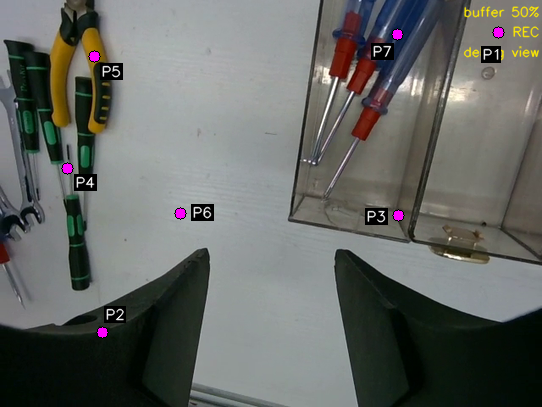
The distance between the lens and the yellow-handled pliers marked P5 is 11 inches.
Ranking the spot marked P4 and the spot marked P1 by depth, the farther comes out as the spot marked P4.
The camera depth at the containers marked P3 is 10 inches.
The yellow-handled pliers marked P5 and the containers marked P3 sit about 11 inches from each other.
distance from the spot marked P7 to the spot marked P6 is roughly 9 inches
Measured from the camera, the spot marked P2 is 2 inches away.
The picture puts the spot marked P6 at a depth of 12 inches.
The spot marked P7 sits 9 inches from the camera.
